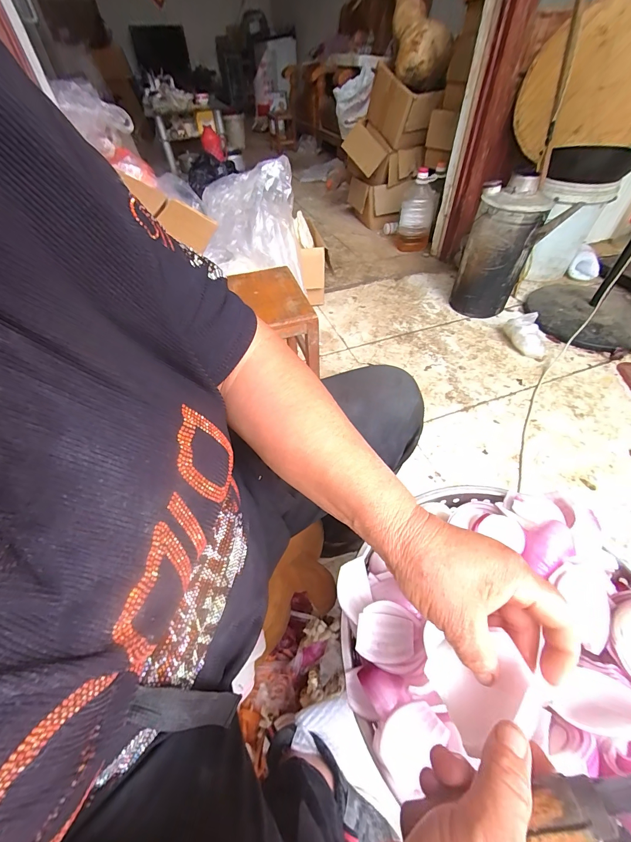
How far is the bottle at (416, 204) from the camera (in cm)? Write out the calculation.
Edges: (426, 167), (409, 252)
Real span: about 41.5 cm
Apparent span = sqrt((426 - 409)^2 + (252 - 167)^2) = 87 px
Focal length: about 330 px
Depth = focal length * real span / apparent span = 330 * 41.5 / 87 = 157.4 cm
